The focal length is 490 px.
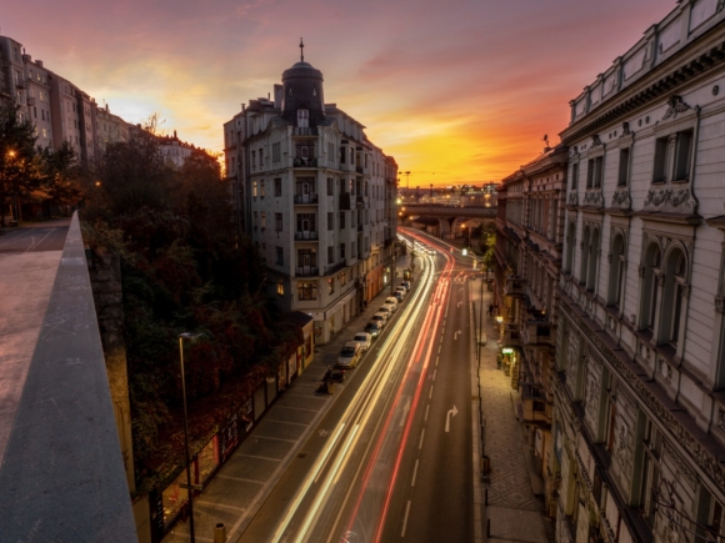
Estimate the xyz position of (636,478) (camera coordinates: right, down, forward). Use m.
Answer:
(6.90, 5.24, 12.58)

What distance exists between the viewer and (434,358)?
39333mm

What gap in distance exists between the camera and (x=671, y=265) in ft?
38.5

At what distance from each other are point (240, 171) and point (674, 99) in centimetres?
4222

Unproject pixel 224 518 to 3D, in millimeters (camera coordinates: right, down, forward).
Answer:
(-5604, 9984, 19344)

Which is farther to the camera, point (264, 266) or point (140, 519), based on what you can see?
point (264, 266)

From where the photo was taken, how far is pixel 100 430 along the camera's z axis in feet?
7.07

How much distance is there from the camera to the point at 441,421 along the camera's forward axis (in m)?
28.8

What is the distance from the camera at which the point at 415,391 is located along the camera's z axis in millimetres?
32852

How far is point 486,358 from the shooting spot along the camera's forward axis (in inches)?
1551

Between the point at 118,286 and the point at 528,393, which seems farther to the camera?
the point at 528,393

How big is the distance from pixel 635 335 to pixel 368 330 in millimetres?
31699

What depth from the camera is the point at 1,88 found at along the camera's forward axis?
5974 centimetres

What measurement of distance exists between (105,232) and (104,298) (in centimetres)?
808

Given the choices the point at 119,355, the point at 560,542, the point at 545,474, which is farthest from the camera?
the point at 545,474

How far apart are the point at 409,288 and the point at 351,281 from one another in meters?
19.7

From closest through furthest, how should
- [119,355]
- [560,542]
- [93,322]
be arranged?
[93,322]
[119,355]
[560,542]

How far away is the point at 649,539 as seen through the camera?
11324mm

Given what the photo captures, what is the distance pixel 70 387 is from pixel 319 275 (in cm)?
3705

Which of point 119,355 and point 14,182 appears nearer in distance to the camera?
point 119,355

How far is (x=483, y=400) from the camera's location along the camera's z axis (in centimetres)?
3149

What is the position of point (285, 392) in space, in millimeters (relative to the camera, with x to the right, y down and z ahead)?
(-5087, 7934, 31568)

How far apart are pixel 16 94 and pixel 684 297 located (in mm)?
76800
